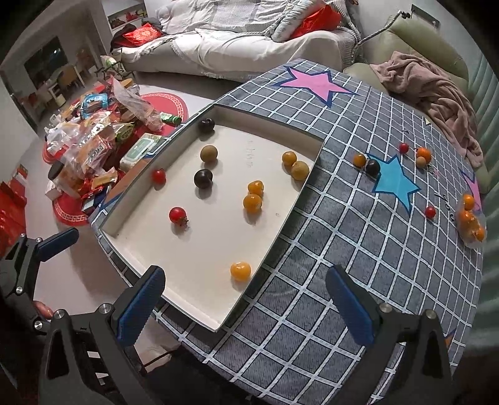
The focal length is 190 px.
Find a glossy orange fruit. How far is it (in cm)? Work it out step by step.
Position in the image: (239, 270)
Edges: (230, 271), (250, 271)
Size in pixels = 250 − 230 = 20 px
True size ≈ 2.2 cm
Distance from the camera = focal length × true size / size in pixels = 190 × 2.2 / 20 = 20.9 cm
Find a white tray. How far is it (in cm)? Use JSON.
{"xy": [196, 256], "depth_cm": 22.4}
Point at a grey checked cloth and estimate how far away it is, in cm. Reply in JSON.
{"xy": [284, 345], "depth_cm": 17.6}
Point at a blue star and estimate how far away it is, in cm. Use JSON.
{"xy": [392, 180], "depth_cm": 26.2}
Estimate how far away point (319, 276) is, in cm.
20.9
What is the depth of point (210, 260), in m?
0.222
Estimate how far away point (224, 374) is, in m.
0.161
